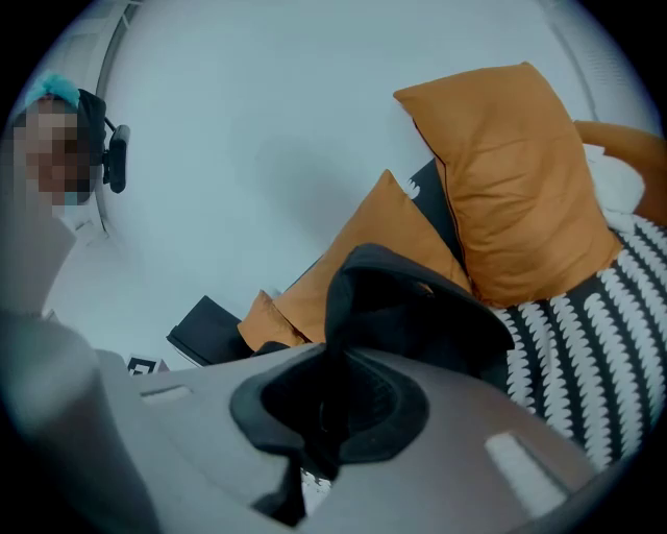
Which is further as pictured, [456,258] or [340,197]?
[340,197]

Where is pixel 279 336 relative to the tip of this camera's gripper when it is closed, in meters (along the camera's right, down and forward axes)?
(-0.235, 0.262, 0.535)

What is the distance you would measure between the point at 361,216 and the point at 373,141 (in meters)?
0.222

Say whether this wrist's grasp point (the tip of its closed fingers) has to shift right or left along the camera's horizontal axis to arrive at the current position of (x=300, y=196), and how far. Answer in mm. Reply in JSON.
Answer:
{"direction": "left", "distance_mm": 98}

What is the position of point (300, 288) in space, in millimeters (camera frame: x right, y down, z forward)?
(-98, 67, 446)

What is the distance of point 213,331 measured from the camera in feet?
2.804

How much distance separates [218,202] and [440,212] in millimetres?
737

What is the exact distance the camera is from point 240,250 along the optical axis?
63.7 centimetres

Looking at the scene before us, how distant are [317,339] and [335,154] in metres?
0.547

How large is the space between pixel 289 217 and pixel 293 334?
484 millimetres

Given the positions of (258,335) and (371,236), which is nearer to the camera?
(371,236)

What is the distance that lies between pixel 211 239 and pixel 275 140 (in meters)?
0.542

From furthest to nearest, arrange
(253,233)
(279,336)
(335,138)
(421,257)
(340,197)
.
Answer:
(279,336), (253,233), (340,197), (335,138), (421,257)

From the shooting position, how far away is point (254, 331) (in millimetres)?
708

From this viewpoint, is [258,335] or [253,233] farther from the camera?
[258,335]

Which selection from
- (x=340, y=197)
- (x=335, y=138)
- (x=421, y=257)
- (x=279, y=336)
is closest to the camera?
(x=421, y=257)

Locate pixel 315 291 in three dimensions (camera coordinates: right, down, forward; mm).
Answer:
(-49, 67, 393)

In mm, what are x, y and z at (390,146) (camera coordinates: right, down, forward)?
(144, -306, 337)

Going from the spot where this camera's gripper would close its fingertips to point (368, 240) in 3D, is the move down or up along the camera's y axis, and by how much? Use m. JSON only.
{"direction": "up", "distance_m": 0.103}

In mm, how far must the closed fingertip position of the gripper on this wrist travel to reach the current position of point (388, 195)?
290

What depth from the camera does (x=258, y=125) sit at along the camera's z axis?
343 mm

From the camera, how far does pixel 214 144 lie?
378 millimetres

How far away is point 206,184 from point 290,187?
0.361m

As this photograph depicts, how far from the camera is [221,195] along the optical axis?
49.2cm

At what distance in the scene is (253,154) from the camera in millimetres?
398

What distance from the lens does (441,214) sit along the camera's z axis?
0.317 meters

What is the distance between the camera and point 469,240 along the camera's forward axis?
10.50 inches
